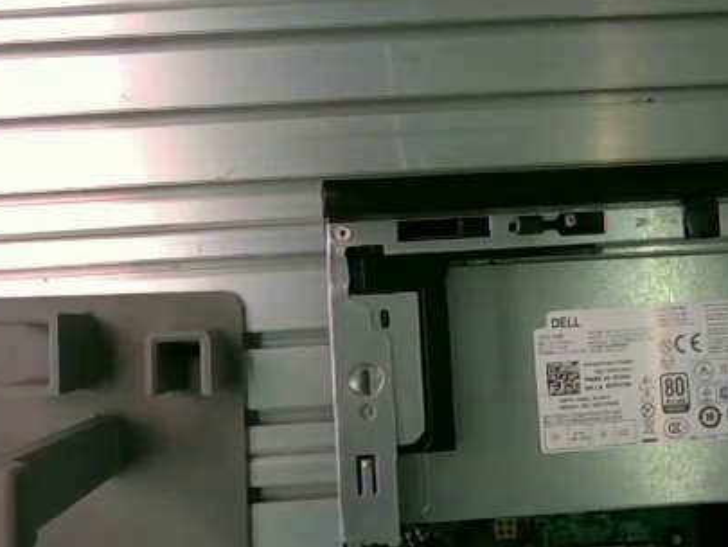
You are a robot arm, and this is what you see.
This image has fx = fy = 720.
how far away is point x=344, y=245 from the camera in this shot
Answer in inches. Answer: ~8.0 inches.
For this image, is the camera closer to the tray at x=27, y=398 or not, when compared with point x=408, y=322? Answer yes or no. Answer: No.
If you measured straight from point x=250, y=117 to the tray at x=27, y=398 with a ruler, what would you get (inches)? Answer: ~7.2 inches.
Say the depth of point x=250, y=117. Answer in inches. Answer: ~14.8 inches.
